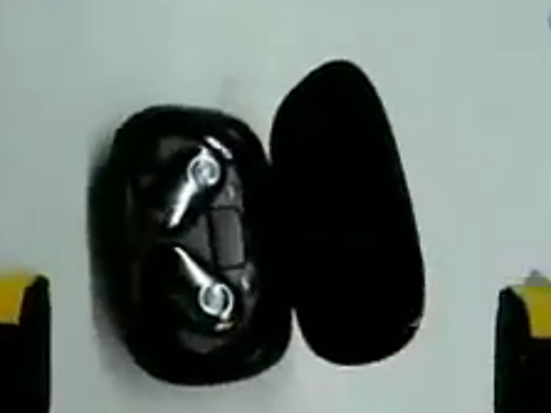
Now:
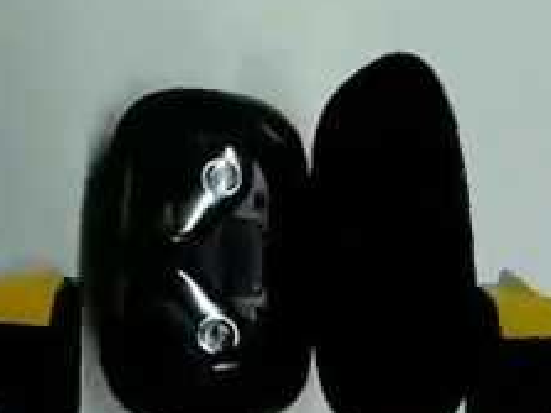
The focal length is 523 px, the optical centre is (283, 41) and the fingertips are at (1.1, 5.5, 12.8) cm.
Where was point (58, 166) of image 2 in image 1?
[63, 177]
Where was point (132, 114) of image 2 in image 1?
[124, 130]
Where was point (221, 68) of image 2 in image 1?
[189, 86]
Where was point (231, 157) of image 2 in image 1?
[208, 154]
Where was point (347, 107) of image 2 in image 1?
[296, 108]
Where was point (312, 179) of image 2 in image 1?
[272, 169]
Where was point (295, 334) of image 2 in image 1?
[277, 299]
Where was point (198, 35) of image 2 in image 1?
[169, 60]
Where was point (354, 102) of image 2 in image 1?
[301, 104]
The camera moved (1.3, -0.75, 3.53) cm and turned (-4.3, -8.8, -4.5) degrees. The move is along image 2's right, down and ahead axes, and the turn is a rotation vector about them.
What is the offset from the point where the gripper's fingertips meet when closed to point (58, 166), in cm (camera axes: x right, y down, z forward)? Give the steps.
In image 1: (63, 177)
Lens distortion: significant, but it mostly cancels in the depth
Corrected for the turn = (63, 177) rotated by (4.3, 8.8, 4.5) degrees = (147, 117)
Parallax in x = 147 - 58 = 89 px
Pixels from centre = 147 - 283 = -136 px
Depth = (focal length * move right - pixels from centre * move ahead) / parallax = (523 * 1.3 - (-136) * 3.53) / 89 = (679.9 - (-480.08)) / 89 = 1159.98 / 89 = 13.0 cm
Right of the camera: about -6.1 cm
Down from the camera: about 3.4 cm
From the fingertips = (right, down, depth) - fingertips = (-6.1, 3.4, 13.0) - (1.1, 5.5, 12.8) = (-7.2, -2.1, 0.2) cm
Between the fingers? no
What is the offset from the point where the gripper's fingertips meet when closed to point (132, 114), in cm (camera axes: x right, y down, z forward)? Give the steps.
In image 1: (124, 130)
Lens distortion: small
Corrected for the turn = (124, 130) rotated by (4.3, 8.8, 4.5) degrees = (205, 79)
Parallax in x = 205 - 132 = 73 px
Pixels from centre = 205 - 283 = -78 px
Depth = (focal length * move right - pixels from centre * move ahead) / parallax = (523 * 1.3 - (-78) * 3.53) / 73 = (679.9 - (-275.34)) / 73 = 955.24 / 73 = 13.1 cm
Right of the camera = (x - centre x) * depth / focal length = (132 - 283) * 13.1 / 523 = -3.8 cm
Down from the camera = (y - centre y) * depth / focal length = (114 - 41) * 13.1 / 523 = 1.8 cm
From the fingertips = (right, down, depth) - fingertips = (-3.8, 1.8, 13.1) - (1.1, 5.5, 12.8) = (-4.9, -3.7, 0.3) cm
Between the fingers? no
